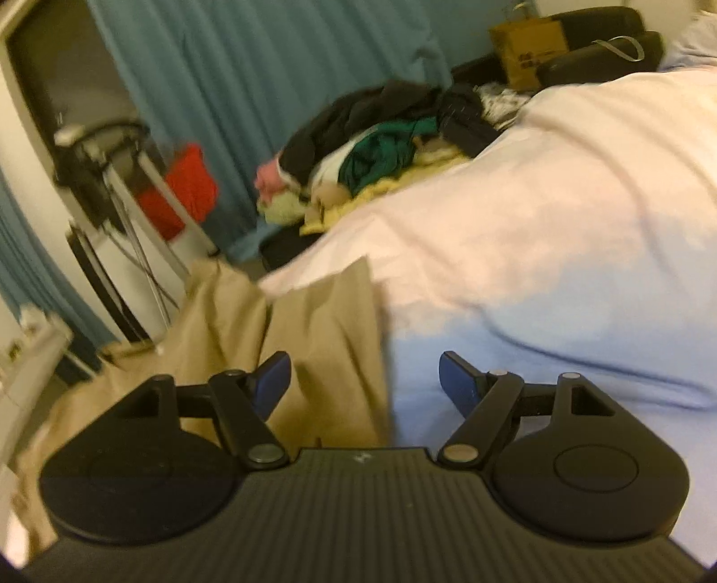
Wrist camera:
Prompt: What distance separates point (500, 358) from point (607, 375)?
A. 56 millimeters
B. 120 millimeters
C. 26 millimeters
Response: A

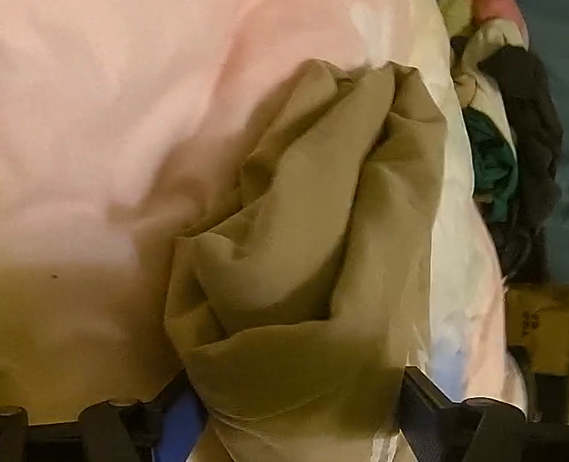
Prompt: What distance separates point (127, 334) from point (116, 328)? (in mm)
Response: 5 millimeters

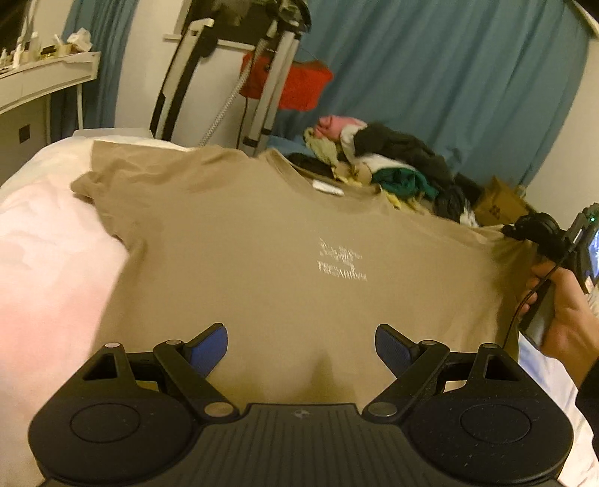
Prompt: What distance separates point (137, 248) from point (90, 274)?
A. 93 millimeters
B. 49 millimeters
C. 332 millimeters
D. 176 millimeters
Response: B

